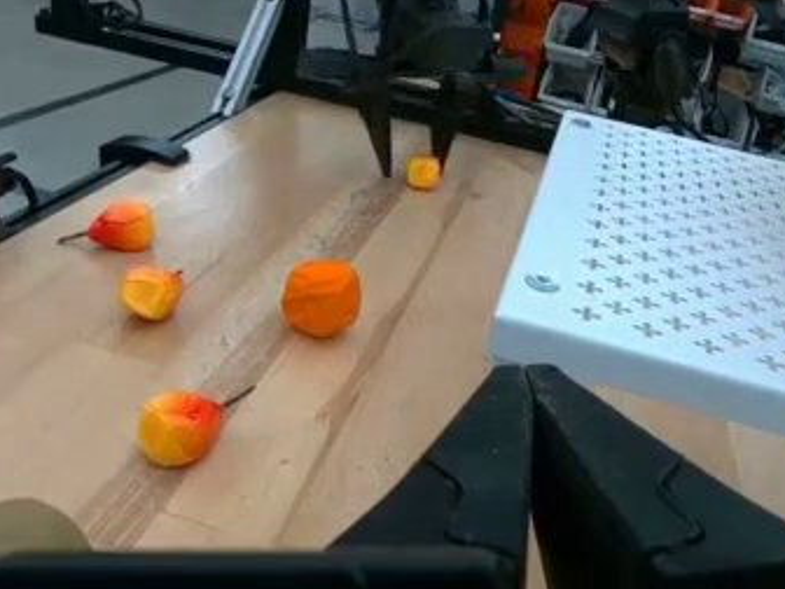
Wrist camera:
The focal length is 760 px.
**Question:** narrower than 0.65 inches, the small orange fruit located at (321, 293)?
**Answer:** no

**Question:** Estimate depth: the small orange fruit located at (321, 293). Answer in inches. Roughly is fine. Tell me briefly.
**Answer:** Roughly 15 inches.

